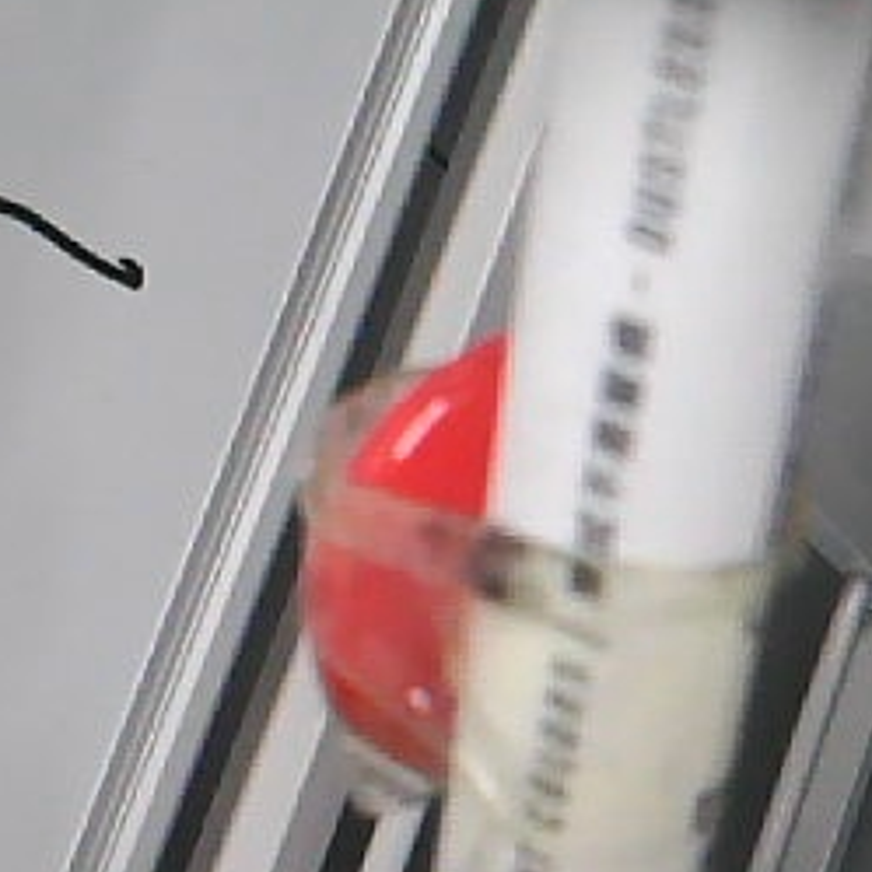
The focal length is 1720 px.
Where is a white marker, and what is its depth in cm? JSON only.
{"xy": [719, 15], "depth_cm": 6.6}
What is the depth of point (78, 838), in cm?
30.6
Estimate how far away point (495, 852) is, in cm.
8.9
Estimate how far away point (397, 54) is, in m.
0.33
